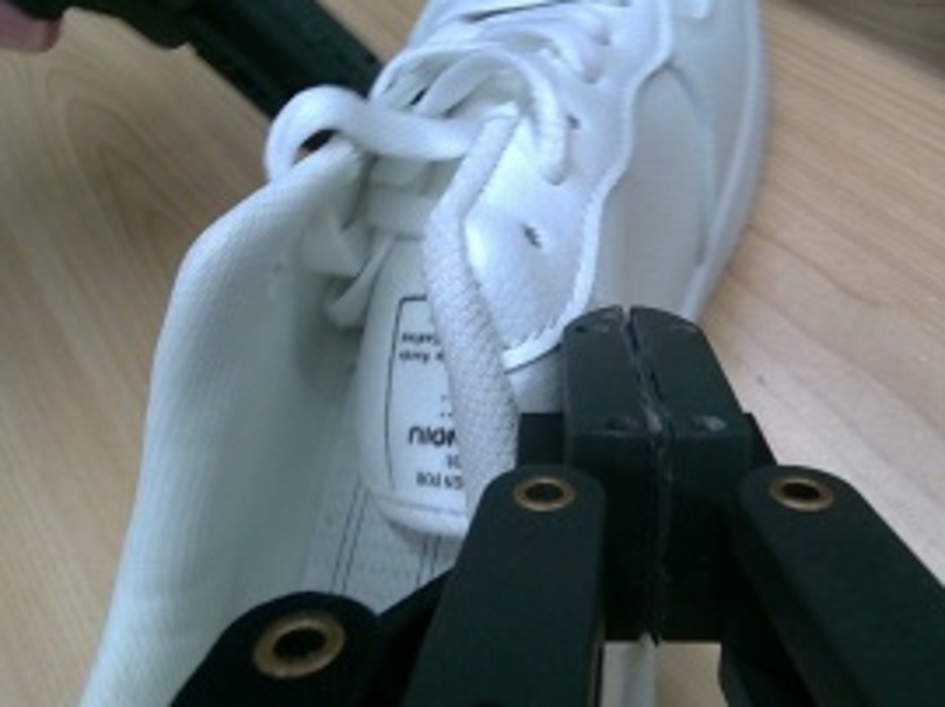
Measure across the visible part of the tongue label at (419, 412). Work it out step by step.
Real size ≈ 3.8 cm
Edge pixels: (408, 299), (428, 501)
Size in the image = √((428 − 408)² + (501 − 299)²) = 203 px
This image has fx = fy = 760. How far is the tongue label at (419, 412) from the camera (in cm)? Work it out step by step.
Depth = focal length × real size / size in the image = 760 × 3.8 / 203 = 14.2 cm
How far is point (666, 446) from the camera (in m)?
0.078
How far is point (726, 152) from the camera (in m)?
0.182
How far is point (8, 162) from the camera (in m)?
0.307
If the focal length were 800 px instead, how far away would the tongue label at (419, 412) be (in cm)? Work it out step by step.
Depth = focal length × real size / size in the image = 800 × 3.8 / 203 = 15.0 cm
